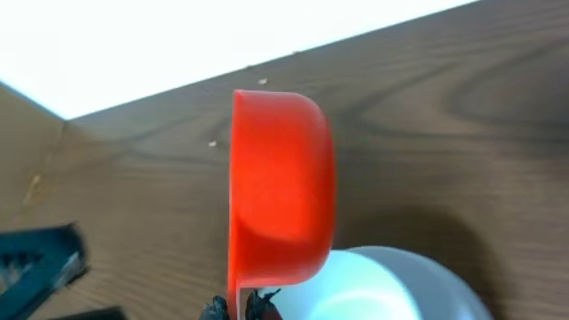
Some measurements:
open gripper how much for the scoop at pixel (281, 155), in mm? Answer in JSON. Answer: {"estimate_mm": 22}
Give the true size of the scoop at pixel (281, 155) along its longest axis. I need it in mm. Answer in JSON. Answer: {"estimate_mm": 42}
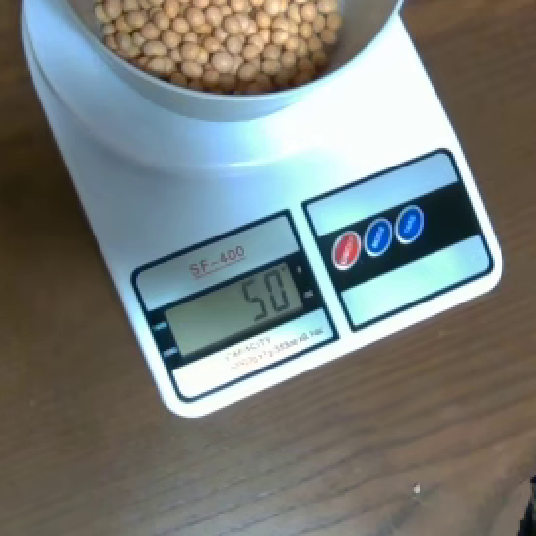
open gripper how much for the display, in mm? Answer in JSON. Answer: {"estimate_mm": 18}
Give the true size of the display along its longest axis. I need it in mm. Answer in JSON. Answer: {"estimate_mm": 50}
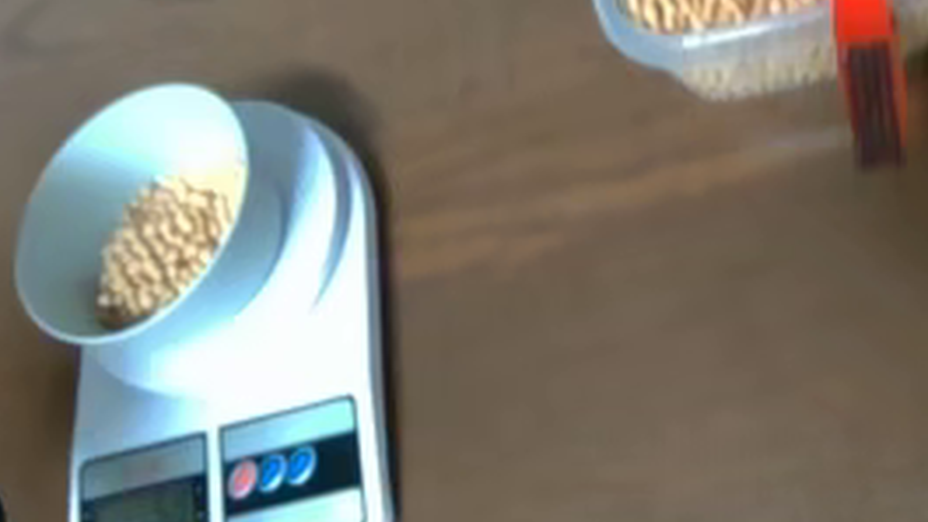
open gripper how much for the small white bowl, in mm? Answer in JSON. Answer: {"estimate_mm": 116}
